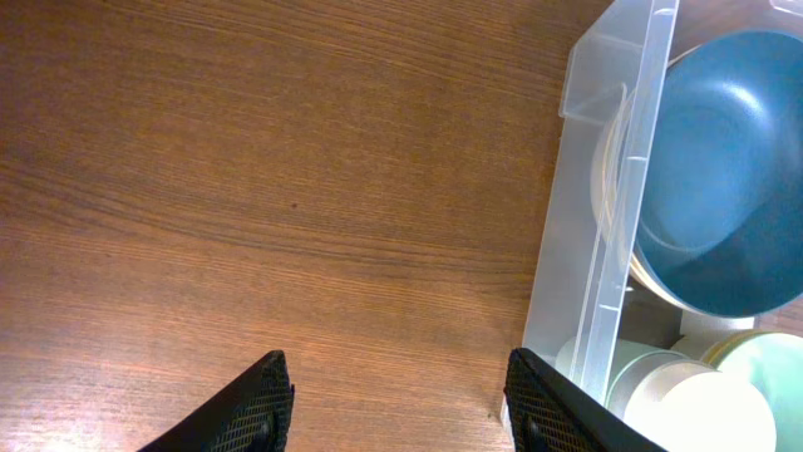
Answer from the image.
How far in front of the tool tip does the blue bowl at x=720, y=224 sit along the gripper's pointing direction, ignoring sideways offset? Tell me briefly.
24.3 cm in the pointing direction.
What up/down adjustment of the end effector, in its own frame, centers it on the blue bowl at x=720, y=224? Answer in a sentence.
Move 7.8 cm down.
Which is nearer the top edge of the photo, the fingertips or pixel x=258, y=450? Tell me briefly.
The fingertips are nearer the top of the photo than pixel x=258, y=450.
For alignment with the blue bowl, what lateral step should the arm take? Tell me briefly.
27.4 cm right, more or less.
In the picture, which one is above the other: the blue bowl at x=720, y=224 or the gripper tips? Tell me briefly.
The blue bowl at x=720, y=224 appears above the gripper tips in the picture.
